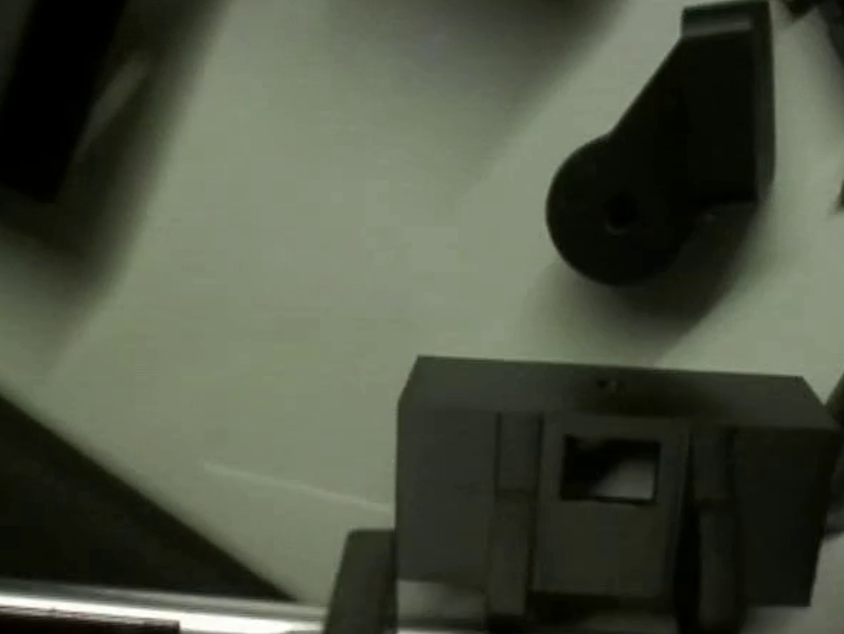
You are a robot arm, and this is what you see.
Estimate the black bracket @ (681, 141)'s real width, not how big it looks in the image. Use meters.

roughly 0.025 m

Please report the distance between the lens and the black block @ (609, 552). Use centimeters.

roughly 15.9 cm

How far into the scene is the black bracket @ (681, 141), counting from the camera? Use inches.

roughly 6.4 in

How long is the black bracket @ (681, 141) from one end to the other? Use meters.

roughly 0.045 m

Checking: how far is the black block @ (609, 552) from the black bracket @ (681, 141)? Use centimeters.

roughly 6.4 cm

